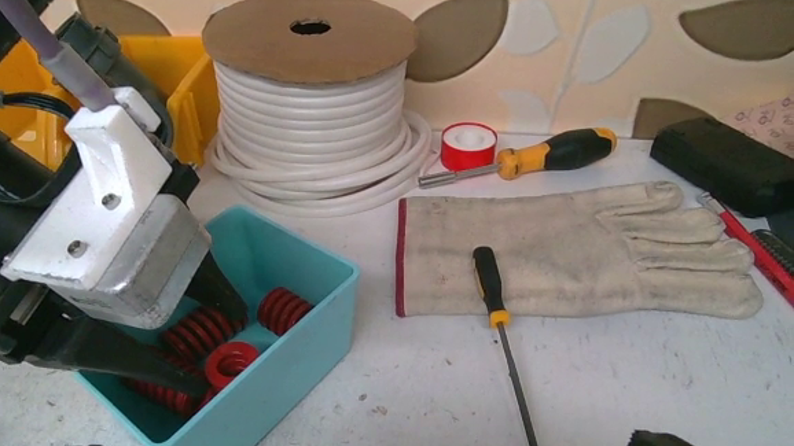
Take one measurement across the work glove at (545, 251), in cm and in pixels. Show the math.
Real span ≈ 24.6 cm
Edges: (395, 253), (745, 249)
Apparent span = √((745 - 395)² + (253 - 249)²) = 350 px
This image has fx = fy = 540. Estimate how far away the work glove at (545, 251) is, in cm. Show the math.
Distance = focal length × real span / apparent span = 540 × 24.6 / 350 = 38.0 cm
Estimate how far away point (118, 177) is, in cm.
19.6
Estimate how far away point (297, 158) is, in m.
0.43
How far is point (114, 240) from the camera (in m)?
0.19
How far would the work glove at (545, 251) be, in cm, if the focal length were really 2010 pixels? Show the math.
Distance = focal length × real span / apparent span = 2010 × 24.6 / 350 = 141.3 cm
